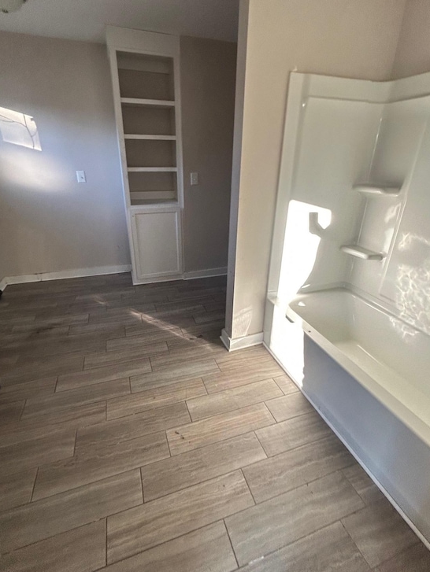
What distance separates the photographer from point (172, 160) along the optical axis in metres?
2.94

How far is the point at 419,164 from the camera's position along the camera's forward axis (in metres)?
1.63

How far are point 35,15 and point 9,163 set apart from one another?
4.25ft

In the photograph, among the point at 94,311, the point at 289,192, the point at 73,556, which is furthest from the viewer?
the point at 94,311

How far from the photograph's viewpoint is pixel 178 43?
7.56 ft

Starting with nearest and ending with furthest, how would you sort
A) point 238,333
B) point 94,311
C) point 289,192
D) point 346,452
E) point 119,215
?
point 346,452
point 289,192
point 238,333
point 94,311
point 119,215

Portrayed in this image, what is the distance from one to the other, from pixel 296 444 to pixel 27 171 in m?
3.32

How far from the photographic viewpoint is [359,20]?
1.51m

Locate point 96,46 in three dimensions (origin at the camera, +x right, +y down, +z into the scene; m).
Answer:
(-1.15, -2.32, 2.42)

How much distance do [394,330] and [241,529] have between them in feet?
4.75

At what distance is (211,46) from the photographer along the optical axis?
2428mm

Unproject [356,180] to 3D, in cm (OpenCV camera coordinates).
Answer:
(101, -77, 192)

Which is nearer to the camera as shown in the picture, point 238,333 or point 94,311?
point 238,333

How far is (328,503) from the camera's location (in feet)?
4.20

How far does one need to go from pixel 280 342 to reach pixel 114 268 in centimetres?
230

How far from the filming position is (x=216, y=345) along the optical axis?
2.21 metres

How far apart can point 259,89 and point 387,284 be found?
60.2 inches

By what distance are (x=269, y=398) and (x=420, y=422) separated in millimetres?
799

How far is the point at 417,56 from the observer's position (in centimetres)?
157

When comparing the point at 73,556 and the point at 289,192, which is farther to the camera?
the point at 289,192

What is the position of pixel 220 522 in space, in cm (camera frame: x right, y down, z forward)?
(2, 97, 121)

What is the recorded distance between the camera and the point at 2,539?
111 centimetres

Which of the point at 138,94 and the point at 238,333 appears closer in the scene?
the point at 238,333
